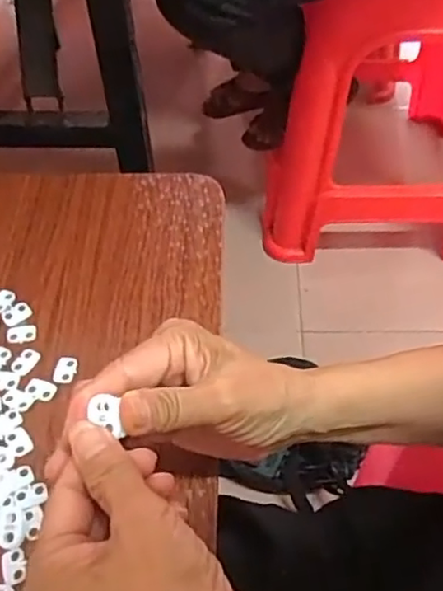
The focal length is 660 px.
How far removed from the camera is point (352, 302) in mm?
1102

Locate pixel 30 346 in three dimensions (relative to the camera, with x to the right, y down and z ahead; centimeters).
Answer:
(-12.7, 3.4, 44.2)

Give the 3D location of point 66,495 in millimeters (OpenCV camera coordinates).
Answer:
(-67, 87, 284)

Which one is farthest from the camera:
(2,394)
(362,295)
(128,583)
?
(362,295)

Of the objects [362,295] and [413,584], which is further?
[362,295]

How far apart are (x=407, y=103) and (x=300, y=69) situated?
0.486 metres

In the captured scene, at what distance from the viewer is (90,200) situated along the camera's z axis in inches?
20.35

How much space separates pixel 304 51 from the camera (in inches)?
36.33

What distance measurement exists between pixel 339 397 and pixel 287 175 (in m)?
0.789

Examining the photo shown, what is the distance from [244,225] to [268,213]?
0.170ft

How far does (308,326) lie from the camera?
1058mm

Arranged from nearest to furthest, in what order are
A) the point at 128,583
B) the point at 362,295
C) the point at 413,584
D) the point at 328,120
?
1. the point at 128,583
2. the point at 413,584
3. the point at 328,120
4. the point at 362,295

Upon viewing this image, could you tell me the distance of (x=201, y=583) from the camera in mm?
236

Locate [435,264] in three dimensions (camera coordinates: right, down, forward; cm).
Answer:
(38.2, -5.6, 116.6)

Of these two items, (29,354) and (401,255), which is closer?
(29,354)

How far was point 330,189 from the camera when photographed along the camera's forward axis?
3.485 ft

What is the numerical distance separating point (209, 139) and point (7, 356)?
98.8cm

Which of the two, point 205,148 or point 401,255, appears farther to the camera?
point 205,148

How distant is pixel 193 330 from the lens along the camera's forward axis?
341mm

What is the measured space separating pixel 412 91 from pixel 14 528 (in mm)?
1199

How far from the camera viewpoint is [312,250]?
1.142 m

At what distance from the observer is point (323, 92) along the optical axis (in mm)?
958

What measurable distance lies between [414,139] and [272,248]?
469 millimetres
